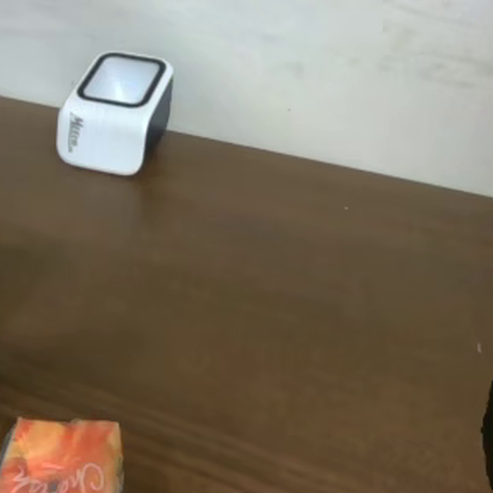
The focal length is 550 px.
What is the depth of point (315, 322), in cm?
38.4
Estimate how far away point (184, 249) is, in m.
0.445
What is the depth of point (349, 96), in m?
0.592
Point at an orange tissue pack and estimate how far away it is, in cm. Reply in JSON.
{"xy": [58, 466], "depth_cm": 24.0}
